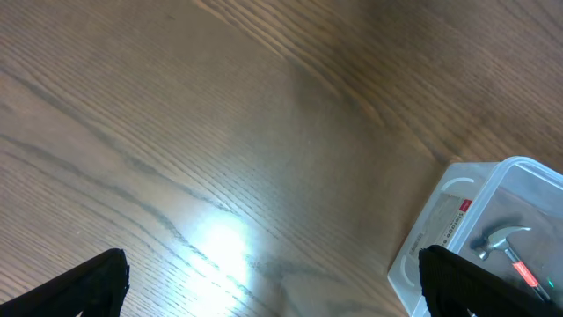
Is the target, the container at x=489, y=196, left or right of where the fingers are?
Right.
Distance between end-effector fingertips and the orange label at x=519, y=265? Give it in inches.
15.0 inches.
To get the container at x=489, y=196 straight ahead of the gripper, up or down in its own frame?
Down.
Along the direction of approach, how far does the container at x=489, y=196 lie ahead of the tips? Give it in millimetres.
135 millimetres.
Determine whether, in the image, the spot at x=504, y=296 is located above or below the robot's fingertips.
Below.
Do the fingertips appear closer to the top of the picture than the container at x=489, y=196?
No.
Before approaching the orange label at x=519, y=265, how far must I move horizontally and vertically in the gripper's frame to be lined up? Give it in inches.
Right 11.0 inches, down 7.4 inches.
